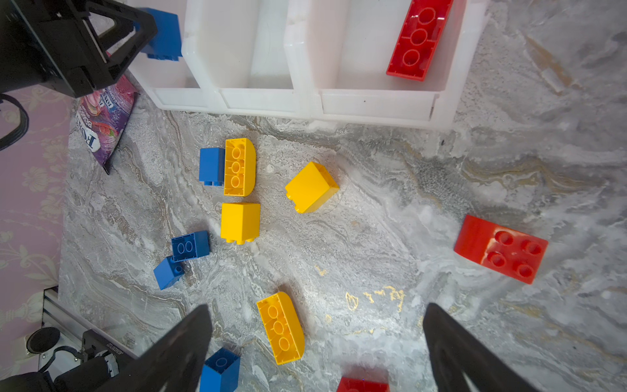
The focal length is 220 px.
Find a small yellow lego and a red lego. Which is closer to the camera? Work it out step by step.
Small yellow lego: pixel (240, 214), depth ≈ 24.9 cm
Red lego: pixel (493, 245), depth ≈ 16.7 cm
Comparison: 16.7 < 24.9
Closer: red lego
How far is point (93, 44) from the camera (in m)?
0.172
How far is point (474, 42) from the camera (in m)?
0.127
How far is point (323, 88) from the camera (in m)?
0.203
